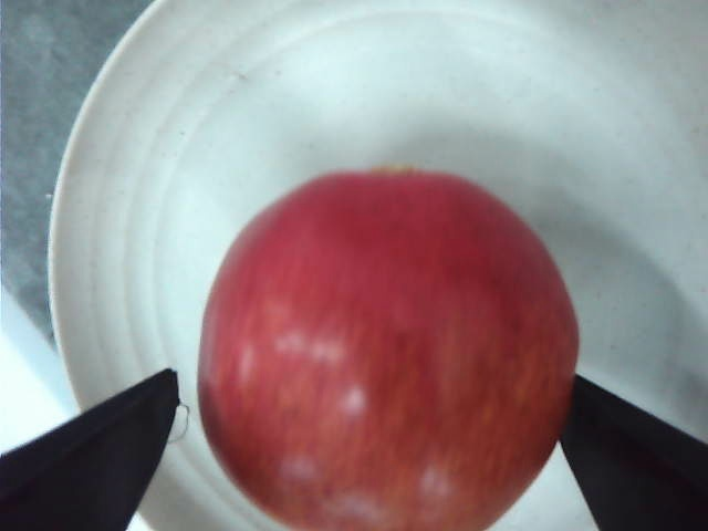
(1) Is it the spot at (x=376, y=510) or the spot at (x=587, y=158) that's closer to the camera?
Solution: The spot at (x=376, y=510)
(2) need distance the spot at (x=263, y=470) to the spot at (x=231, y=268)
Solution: 1.5 inches
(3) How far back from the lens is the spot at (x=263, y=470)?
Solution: 3.4 inches
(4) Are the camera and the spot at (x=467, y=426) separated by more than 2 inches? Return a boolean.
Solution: True
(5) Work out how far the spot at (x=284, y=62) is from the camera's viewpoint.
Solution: 5.3 inches
